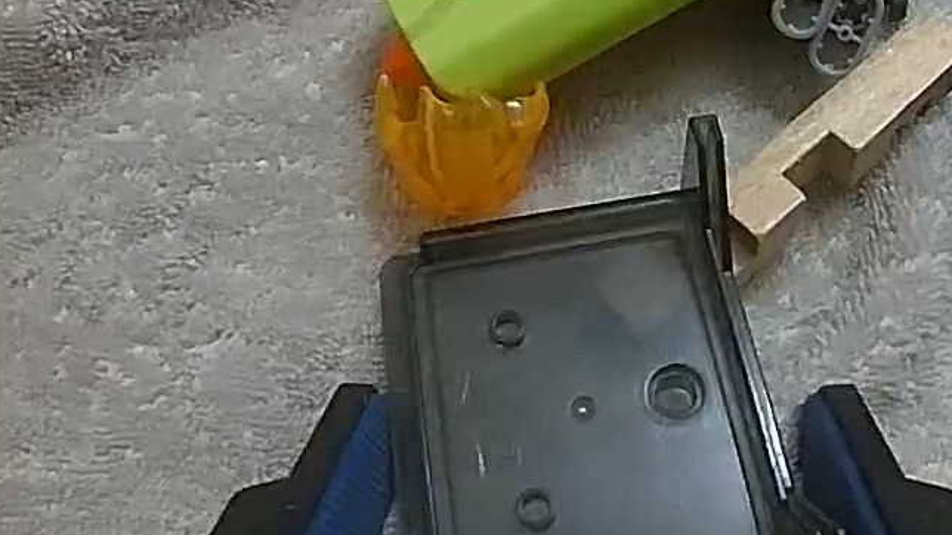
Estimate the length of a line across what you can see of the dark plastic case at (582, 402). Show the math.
True size ≈ 4.9 cm
Edges: (396, 455), (756, 354)
Apparent size = sqrt((756 - 396)^2 + (455 - 354)^2) = 374 px
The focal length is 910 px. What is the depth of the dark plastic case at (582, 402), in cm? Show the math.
Depth = focal length * true size / apparent size = 910 * 4.9 / 374 = 11.9 cm
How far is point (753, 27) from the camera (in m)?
0.157
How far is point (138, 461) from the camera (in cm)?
11.2
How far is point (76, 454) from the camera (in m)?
0.111
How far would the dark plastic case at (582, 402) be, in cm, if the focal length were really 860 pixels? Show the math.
Depth = focal length * true size / apparent size = 860 * 4.9 / 374 = 11.3 cm
